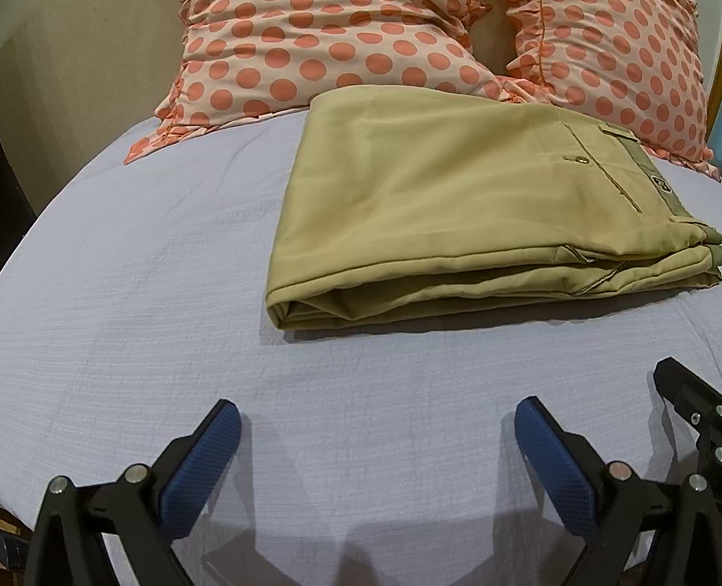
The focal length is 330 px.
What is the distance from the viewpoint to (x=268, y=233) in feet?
0.58

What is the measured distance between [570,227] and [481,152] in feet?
0.30

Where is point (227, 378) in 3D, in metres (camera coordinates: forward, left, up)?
(0.122, 0.055, -0.034)

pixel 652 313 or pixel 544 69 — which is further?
pixel 544 69

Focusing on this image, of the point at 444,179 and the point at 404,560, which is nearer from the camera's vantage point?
the point at 404,560

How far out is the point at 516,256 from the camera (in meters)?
0.12

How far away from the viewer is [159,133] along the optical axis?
330mm

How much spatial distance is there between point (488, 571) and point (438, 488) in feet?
0.12

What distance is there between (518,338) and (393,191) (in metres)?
0.10

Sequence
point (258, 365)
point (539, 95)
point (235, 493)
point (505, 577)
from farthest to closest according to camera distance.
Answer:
point (539, 95) > point (258, 365) > point (235, 493) > point (505, 577)

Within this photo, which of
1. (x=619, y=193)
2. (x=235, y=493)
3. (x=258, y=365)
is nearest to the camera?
(x=235, y=493)

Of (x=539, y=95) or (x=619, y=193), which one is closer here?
(x=619, y=193)

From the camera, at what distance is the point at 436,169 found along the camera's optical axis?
0.19m

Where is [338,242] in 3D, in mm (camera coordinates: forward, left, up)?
(140, 10, 22)

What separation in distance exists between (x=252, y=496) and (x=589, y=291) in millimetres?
164

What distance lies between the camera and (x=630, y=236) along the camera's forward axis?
13.1 centimetres

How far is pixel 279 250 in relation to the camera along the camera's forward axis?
0.449 ft

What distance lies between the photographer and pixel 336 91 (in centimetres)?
24.2

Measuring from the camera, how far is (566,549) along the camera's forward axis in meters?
0.07

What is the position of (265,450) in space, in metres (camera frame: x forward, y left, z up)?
(0.104, 0.034, -0.055)

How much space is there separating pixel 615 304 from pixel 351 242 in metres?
0.14

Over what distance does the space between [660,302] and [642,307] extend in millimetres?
22

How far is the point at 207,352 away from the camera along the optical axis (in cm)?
13.0
